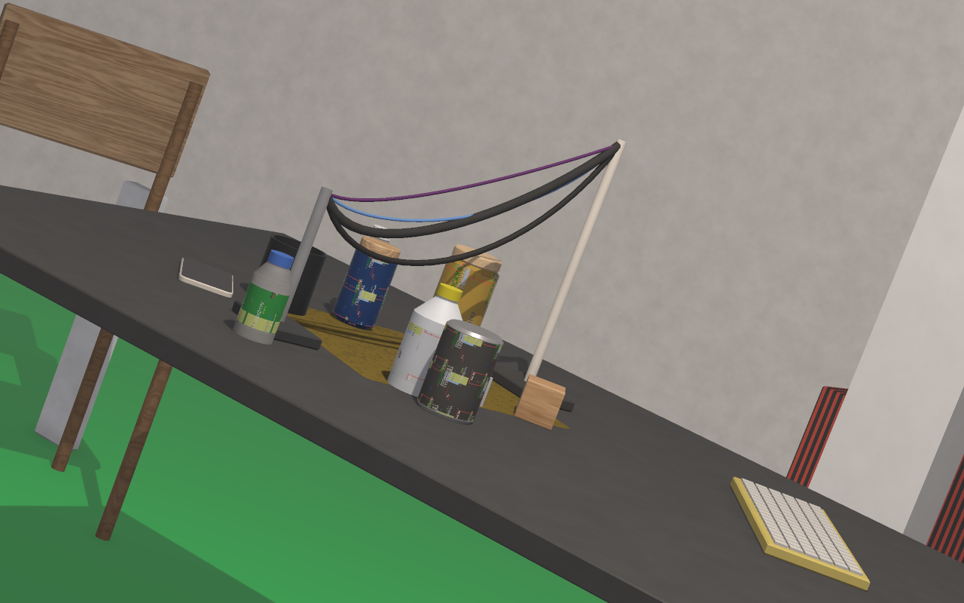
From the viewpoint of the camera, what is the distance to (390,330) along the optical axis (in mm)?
3310

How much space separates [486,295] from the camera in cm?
322.9

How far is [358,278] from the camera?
3215mm

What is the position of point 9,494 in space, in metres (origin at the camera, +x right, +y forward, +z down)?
(-0.886, 4.421, 0.361)

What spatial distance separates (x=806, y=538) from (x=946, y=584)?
0.837ft

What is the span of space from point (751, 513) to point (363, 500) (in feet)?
8.415

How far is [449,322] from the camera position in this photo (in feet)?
9.338

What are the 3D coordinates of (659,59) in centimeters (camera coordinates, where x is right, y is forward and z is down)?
(49.9, 664.0, -67.9)

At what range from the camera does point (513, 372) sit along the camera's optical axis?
325.4 centimetres

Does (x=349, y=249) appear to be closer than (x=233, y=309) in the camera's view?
No

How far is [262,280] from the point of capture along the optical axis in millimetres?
2858

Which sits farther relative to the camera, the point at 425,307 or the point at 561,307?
the point at 561,307

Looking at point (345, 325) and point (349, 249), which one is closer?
point (345, 325)

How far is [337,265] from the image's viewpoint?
3718 millimetres

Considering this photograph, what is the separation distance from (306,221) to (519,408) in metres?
4.046

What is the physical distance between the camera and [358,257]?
3219mm

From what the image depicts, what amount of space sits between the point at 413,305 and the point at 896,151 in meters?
3.089
